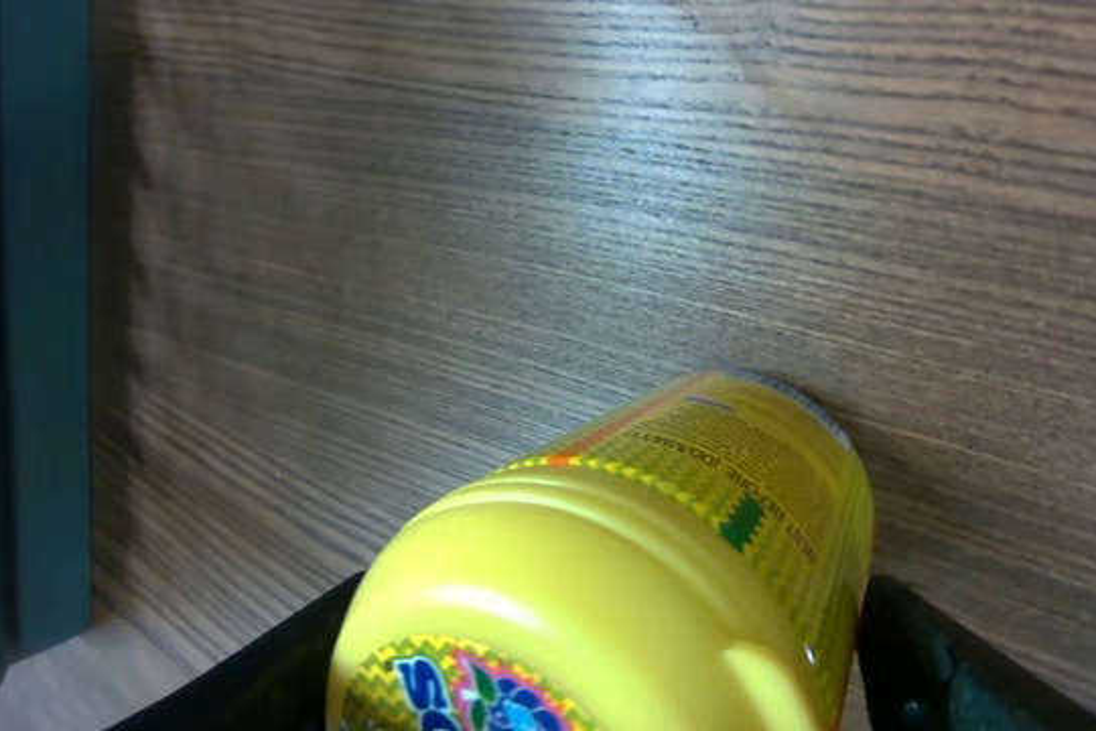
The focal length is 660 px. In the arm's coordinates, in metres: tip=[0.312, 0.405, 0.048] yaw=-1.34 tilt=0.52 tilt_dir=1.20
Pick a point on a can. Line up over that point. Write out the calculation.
Can: pixel (620, 589)
Where the gripper would land: (738, 486)
Gap right in the picture: about 0.014 m, ignoring height (the point only appears left of the landing spot because of the viewpoint)
Gap up in the picture: about 0.018 m, ignoring height (the point only appears below the landing spot because of the viewpoint)
Picture right, in the arm's axes = (cos(yaw), sin(yaw)) = (cos(-1.34), sin(-1.34)) = (0.229, -0.973)
Picture up, in the arm's axes = (-sin(yaw), cos(yaw)) = (0.973, 0.229)
Move = gap right * picture right + gap up * picture up = 0.014 * (0.229, -0.973) + 0.018 * (0.973, 0.229) = (0.021, -0.010) m
New position = tip + move = (0.312, 0.405) + (0.021, -0.010) = (0.333, 0.395) m
Distance to move = sqrt(0.021^2 + (-0.010)^2) = 0.023 m
Already lined up (within 0.02 m)? 0.023 >= 0.02, so no
